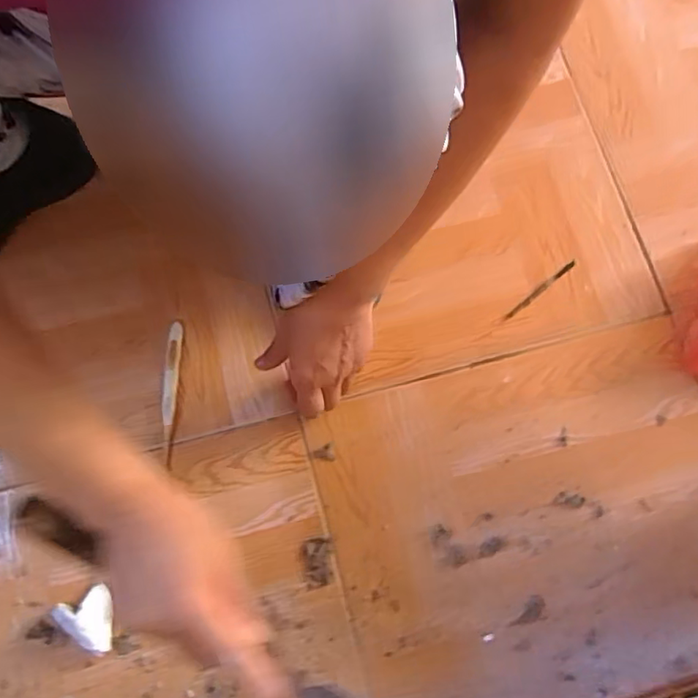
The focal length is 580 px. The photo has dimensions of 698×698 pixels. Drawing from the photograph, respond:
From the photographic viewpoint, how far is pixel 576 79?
0.71m

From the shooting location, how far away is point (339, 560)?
0.54m

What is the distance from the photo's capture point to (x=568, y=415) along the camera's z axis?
58.1cm

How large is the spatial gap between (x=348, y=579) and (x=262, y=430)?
0.17 meters

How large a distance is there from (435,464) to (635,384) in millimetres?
221

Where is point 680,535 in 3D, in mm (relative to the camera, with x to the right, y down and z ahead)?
(318, 180, 547)

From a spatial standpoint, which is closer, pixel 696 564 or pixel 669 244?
pixel 696 564

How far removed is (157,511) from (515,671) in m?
0.36

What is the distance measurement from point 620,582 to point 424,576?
183 millimetres

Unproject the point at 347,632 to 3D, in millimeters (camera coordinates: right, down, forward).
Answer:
(-2, 264, 518)

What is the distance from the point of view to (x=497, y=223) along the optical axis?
646mm

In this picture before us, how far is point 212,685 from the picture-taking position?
50.5 cm

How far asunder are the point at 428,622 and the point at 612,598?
173 millimetres

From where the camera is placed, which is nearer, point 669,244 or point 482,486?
point 482,486

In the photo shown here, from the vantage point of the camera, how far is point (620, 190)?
65.8 cm

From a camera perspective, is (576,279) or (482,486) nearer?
(482,486)

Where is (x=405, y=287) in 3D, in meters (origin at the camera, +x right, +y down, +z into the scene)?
(0.062, -0.065, 0.637)

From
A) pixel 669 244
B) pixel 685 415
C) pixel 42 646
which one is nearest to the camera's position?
pixel 42 646

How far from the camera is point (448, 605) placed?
52.3 centimetres

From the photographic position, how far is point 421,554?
538 millimetres

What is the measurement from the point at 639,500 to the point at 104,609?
517 mm

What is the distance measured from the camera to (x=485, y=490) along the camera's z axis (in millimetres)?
560

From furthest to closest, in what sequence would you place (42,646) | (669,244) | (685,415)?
(669,244) > (685,415) > (42,646)
